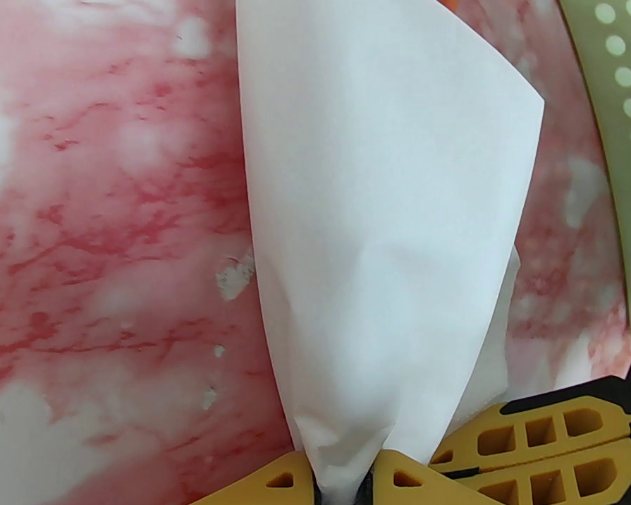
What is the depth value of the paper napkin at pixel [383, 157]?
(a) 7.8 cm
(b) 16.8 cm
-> a
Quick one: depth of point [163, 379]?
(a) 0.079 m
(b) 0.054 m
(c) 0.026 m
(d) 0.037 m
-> a
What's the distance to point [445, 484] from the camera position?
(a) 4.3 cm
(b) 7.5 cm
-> b
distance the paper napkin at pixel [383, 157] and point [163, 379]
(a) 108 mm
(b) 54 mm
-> b
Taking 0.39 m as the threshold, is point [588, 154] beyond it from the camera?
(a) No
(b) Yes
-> a
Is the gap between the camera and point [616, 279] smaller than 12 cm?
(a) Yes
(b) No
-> b
